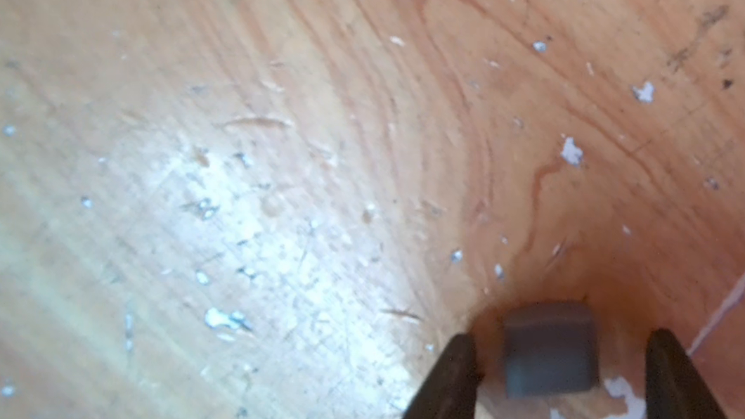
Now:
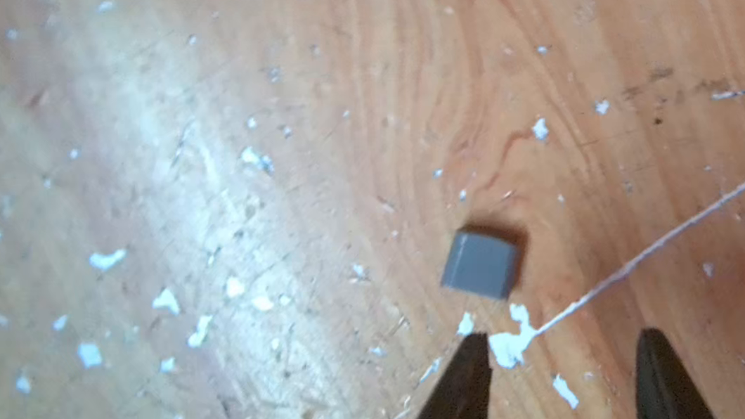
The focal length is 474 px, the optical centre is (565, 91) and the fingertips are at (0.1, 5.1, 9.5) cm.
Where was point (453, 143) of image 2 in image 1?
[464, 211]
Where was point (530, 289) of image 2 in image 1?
[624, 354]
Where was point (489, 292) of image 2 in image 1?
[573, 378]
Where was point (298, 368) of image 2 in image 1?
out of view
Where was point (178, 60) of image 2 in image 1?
[81, 235]
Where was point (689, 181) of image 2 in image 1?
out of view
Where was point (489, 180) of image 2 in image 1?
[526, 240]
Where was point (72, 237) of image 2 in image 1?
out of view
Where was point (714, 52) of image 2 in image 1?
out of view
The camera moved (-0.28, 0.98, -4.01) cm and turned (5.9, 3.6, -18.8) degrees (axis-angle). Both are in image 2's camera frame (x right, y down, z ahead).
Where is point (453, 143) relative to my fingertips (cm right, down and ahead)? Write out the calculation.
Match in image 1: (464, 211)
Lens distortion: small
With the camera's turn undone = (464, 211) rotated by (-5.9, -3.6, 18.8) degrees = (386, 220)
Shift in y = 220 - 143 = 77 px
Pixels from centre = 220 - 91 = 129 px
Depth = (focal length · move down - pixels from centre · move ahead) / shift = (474 · 0.98 - 129 · (-4.01)) / 77 = (464.52 - (-517.29)) / 77 = 981.81 / 77 = 12.8 cm
Right of the camera = (x - centre x) · depth / focal length = (453 - 565) · 12.8 / 474 = -3.0 cm
Down from the camera = (y - centre y) · depth / focal length = (143 - 91) · 12.8 / 474 = 1.4 cm
Offset = (right, down, depth) - fingertips = (-3.0, 1.4, 12.8) - (0.1, 5.1, 9.5) = (-3.1, -3.7, 3.3) cm
Between the fingers? no
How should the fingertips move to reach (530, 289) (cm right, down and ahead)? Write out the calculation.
Match in image 1: (624, 354)
Lens distortion: small
With the camera's turn undone = (624, 354) rotated by (-5.9, -3.6, 18.8) degrees = (496, 422)
Shift in y = 422 - 289 = 133 px
Pixels from centre = 422 - 91 = 331 px
Depth = (focal length · move down - pixels from centre · move ahead) / shift = (474 · 0.98 - 331 · (-4.01)) / 133 = (464.52 - (-1327.31)) / 133 = 1791.83 / 133 = 13.5 cm
Right of the camera ≈ -1.0 cm
Down from the camera ≈ 5.3 cm
Offset = (right, down, depth) - fingertips = (-1.0, 5.3, 13.5) - (0.1, 5.1, 9.5) = (-1.1, 0.2, 4.0) cm
Between the fingers? no
